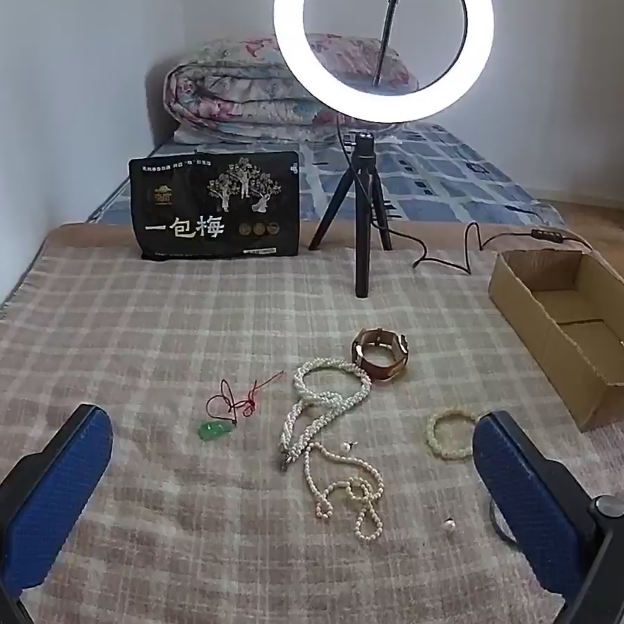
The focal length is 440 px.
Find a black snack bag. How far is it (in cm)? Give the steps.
Pixel: (215, 204)
Endpoints: (130, 208), (299, 202)
Size in the image = √((299 − 130)² + (208 − 202)²) = 169 px
Real size ≈ 23.6 cm
Distance from the camera = focal length × real size / size in the image = 440 × 23.6 / 169 = 61.4 cm
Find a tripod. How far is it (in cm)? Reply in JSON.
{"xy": [362, 209], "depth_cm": 54.0}
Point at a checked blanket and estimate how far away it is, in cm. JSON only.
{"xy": [182, 322], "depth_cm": 48.9}
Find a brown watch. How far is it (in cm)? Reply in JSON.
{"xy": [381, 354], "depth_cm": 45.0}
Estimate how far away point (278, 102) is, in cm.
118.0
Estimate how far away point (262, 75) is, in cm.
113.1
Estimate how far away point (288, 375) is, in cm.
42.3
